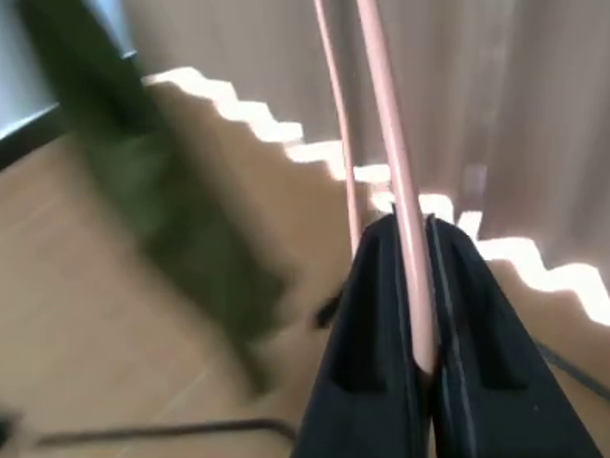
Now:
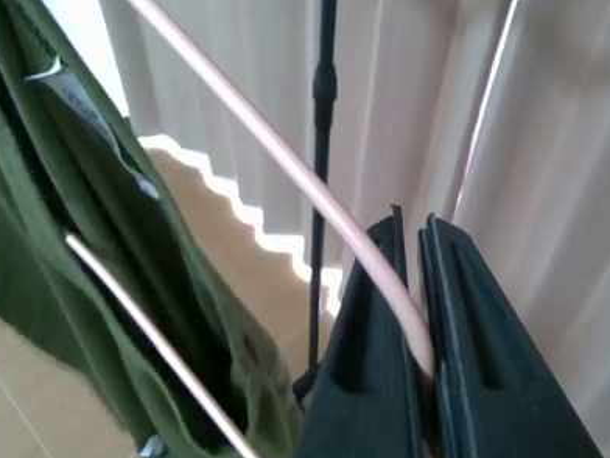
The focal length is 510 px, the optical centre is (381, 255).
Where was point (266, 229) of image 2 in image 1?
[306, 140]
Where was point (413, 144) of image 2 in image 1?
[437, 4]
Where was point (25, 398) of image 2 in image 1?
[111, 322]
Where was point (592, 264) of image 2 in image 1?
out of view
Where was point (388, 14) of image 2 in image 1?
out of view
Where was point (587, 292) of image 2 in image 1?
out of view
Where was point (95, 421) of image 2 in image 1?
[176, 334]
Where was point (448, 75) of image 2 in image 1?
out of view
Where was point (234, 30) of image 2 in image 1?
out of view
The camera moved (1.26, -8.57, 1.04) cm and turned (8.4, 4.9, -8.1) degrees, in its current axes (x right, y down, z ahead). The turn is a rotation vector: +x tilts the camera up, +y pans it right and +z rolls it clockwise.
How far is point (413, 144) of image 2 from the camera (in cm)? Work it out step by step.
Same point in image 1: (437, 4)
Lens distortion: small
With the camera's turn undone = (437, 4) rotated by (-8.4, -4.9, 8.1) degrees = (419, 99)
Disparity in y = 99 − 144 = -45 px
Pixels from centre = 99 − 255 = -156 px
Depth = (focal length × move down − pixels from centre × move ahead) / disparity = (510 × (-8.57) − (-156) × 1.04) / (-45) = (-4370.7 − (-162.24)) / (-45) = -4208.46 / (-45) = 93.5 cm
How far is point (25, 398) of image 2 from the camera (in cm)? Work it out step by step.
Same point in image 1: (111, 322)
Lens distortion: too large to triangulate
Depth ≈ 113.0 cm
